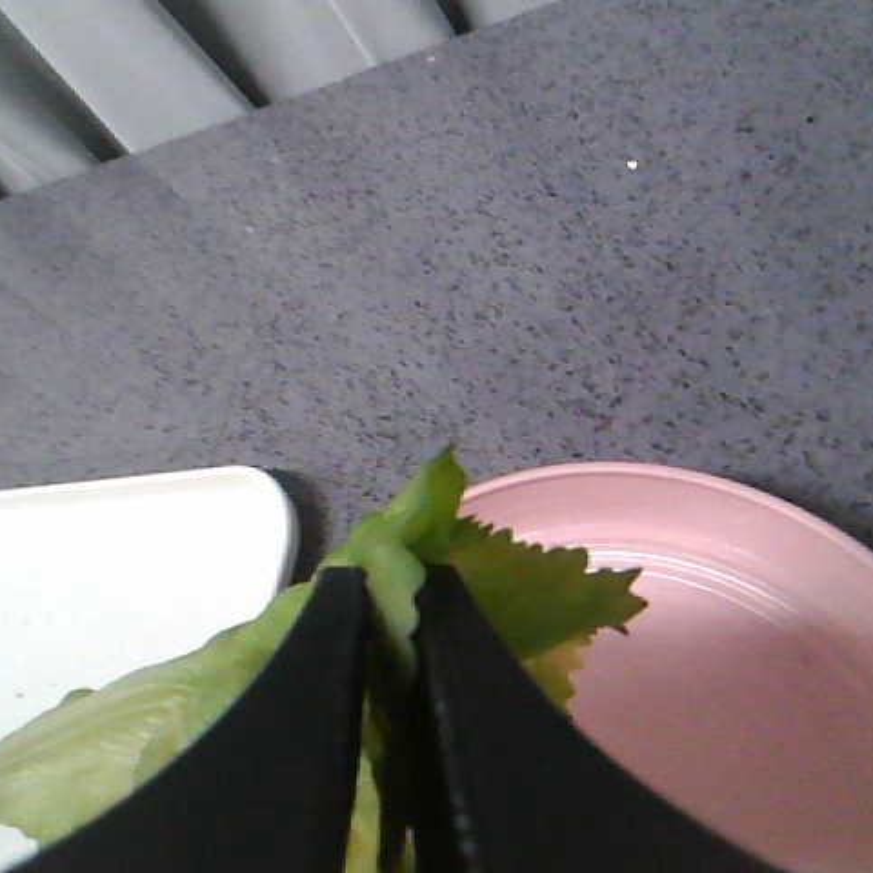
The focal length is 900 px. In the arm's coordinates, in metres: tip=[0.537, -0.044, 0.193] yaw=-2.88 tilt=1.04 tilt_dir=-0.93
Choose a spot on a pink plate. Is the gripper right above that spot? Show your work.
Pink plate: pixel (788, 690)
Where the gripper would land: (672, 790)
Gap right in the image ≈ 0.031 m
Gap up in the image ≈ 0.018 m
Image right, in the arm's axes = (cos(yaw), sin(yaw)) = (cos(-2.88), sin(-2.88)) = (-0.966, -0.259)
Image up, in the arm's axes = (-sin(yaw), cos(yaw)) = (0.259, -0.966)
Move = gap right × image right + gap up × image up = 0.031 × (-0.966, -0.259) + 0.018 × (0.259, -0.966) = (-0.025, -0.025) m
Target = tip + move = (0.537, -0.044) + (-0.025, -0.025) = (0.512, -0.069) m
Distance to move = √((-0.025)² + (-0.025)²) = 0.035 m
Lined up (within 0.02 m)? 0.035 ≥ 0.02, so no
